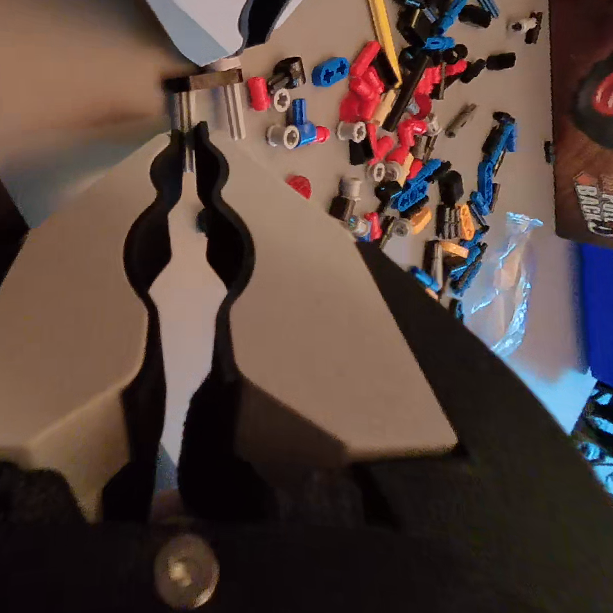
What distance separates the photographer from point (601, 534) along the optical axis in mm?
70

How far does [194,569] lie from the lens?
0.058 meters

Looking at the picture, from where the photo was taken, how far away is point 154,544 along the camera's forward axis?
0.181ft

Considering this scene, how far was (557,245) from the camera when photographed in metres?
0.427

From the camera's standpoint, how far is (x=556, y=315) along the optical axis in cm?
46.4

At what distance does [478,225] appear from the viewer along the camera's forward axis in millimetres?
316

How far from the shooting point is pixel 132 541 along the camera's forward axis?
0.055 meters

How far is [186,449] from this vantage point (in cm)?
18.4

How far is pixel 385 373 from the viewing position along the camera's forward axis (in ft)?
0.260
